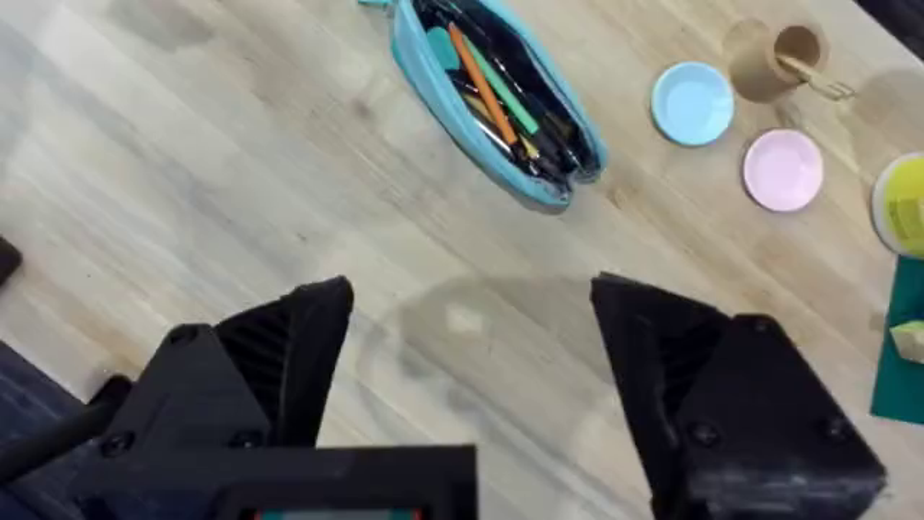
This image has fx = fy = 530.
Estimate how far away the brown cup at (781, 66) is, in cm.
47.4
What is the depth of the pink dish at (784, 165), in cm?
51.7
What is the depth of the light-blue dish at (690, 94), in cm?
50.4
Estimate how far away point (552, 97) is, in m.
0.438
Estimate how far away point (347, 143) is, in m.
0.494
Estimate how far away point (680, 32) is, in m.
0.514
